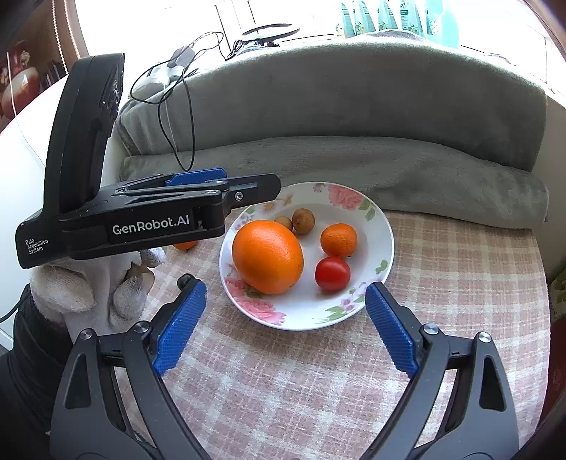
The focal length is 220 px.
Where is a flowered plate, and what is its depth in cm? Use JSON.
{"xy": [301, 309], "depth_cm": 18.2}
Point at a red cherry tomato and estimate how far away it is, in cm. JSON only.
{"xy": [333, 272], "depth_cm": 18.5}
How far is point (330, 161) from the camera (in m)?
0.265
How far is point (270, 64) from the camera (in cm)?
21.9
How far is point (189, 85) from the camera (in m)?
0.272
